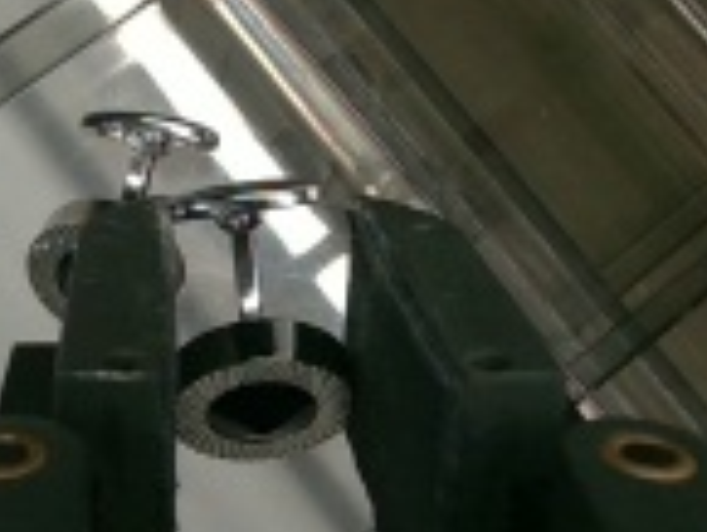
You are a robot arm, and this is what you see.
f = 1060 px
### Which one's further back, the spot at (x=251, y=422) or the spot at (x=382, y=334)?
spot at (x=251, y=422)

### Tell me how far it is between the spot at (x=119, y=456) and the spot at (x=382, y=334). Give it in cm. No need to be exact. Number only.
3

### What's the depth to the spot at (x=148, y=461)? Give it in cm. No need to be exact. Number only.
8

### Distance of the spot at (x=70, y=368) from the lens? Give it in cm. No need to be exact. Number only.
8

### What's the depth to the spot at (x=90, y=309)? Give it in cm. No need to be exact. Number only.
9

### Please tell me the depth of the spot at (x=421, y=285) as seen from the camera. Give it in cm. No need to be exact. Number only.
9

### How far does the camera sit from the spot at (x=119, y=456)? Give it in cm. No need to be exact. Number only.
8

